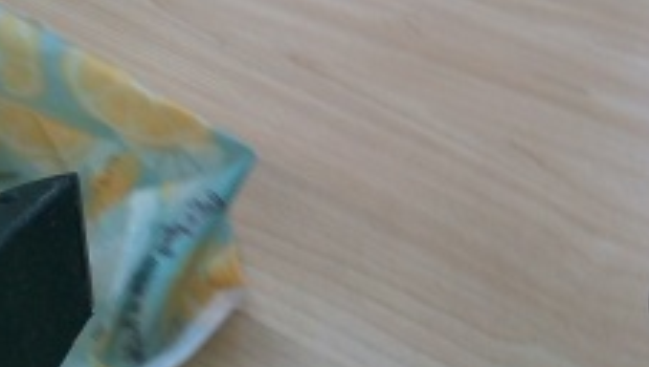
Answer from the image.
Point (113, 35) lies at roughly 311 mm from the camera.
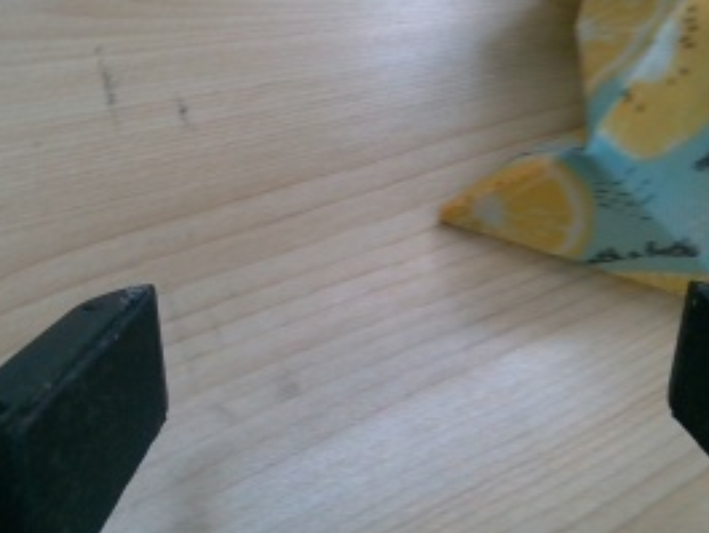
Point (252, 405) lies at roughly 139 mm from the camera.
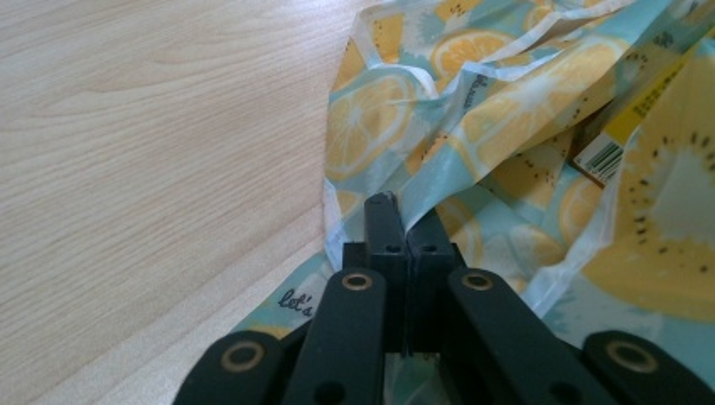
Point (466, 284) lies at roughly 72 mm from the camera.
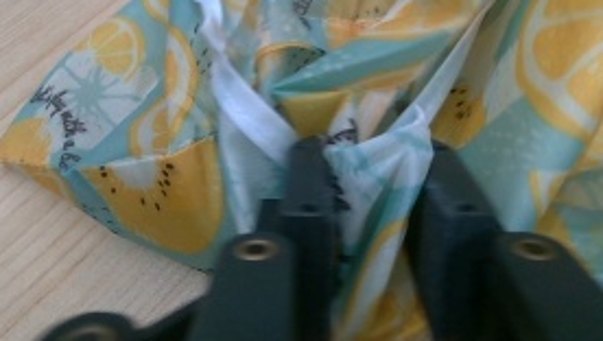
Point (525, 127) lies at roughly 97 mm from the camera.
